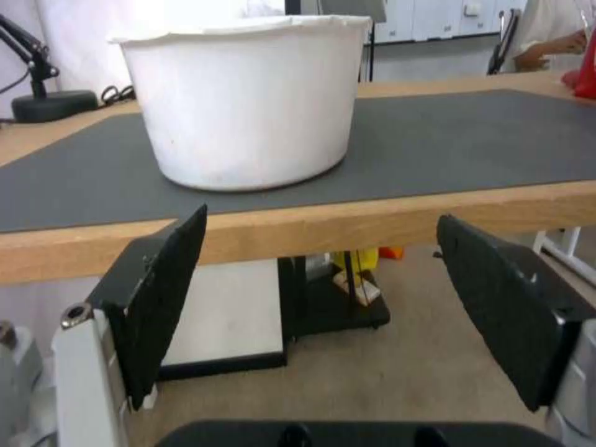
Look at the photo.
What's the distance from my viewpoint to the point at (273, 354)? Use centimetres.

about 112.6 cm

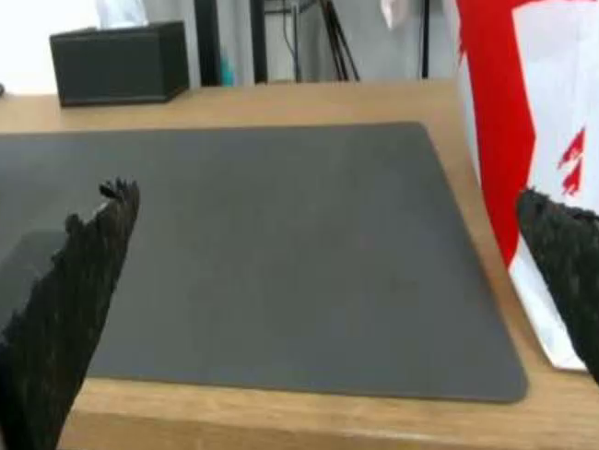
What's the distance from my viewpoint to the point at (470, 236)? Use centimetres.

about 34.5 cm

